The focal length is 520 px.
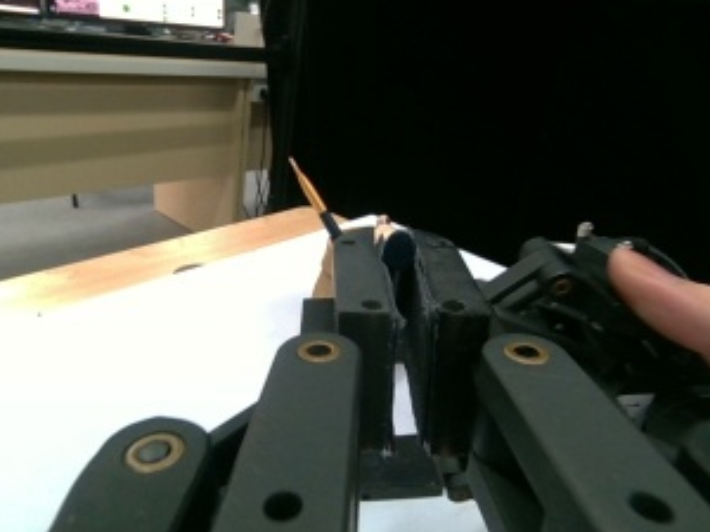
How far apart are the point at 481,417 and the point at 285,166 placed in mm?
1516

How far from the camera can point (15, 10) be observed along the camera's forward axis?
1.598 m

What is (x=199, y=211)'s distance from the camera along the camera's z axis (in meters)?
2.133

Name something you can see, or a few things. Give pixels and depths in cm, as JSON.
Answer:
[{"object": "long wooden bench", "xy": [50, 140], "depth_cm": 142.0}]

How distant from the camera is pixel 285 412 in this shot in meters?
0.062

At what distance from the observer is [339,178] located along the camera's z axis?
4.633 feet

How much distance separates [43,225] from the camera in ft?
6.746

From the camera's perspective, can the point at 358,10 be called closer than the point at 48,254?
Yes

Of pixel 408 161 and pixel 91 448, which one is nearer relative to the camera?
pixel 91 448

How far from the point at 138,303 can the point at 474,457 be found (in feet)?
1.166

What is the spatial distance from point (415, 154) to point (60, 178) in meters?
1.046

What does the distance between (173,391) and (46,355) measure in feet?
0.290

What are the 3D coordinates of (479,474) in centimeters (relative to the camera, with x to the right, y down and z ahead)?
(2.0, 3.4, 8.4)

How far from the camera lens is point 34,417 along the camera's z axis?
0.271 m

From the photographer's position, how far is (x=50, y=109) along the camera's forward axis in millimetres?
1390

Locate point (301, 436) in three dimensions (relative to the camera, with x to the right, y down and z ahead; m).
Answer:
(-0.006, 0.019, 0.058)

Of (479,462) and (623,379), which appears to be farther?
(623,379)

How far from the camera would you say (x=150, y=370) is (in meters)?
0.322
